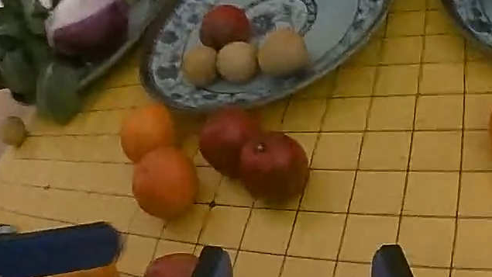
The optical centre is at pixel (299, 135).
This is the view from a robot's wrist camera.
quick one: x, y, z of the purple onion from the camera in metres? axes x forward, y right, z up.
(0.310, -0.153, 0.077)
